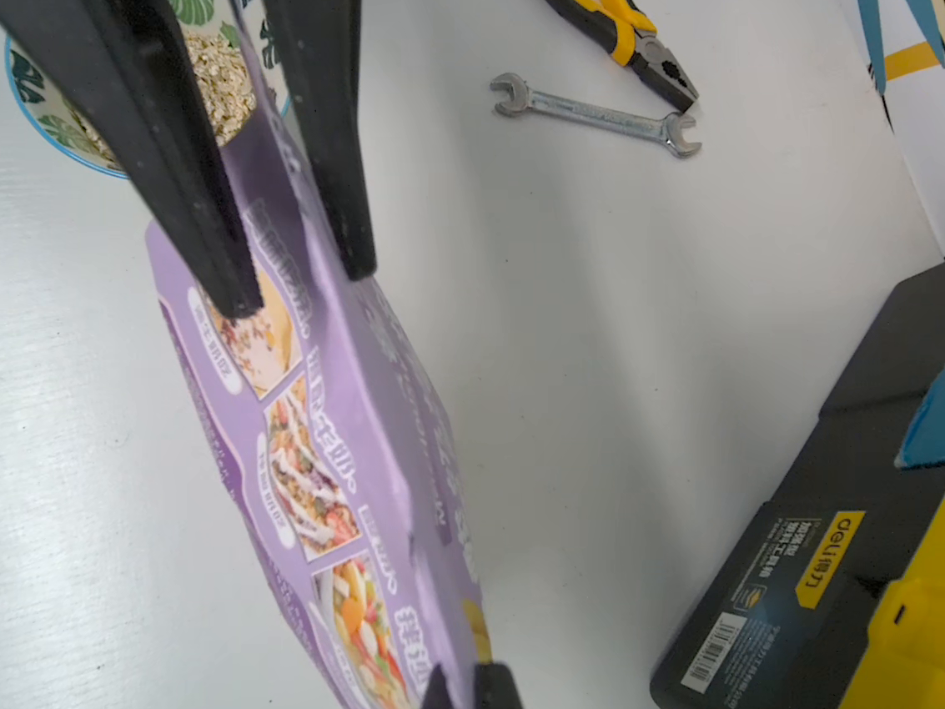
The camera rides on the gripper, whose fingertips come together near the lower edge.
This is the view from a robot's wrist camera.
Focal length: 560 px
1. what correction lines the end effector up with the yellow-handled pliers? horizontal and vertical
right: 9.4 cm, up: 11.7 cm
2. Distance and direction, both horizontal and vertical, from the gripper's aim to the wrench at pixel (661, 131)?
right: 13.0 cm, up: 5.3 cm
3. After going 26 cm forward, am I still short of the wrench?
yes
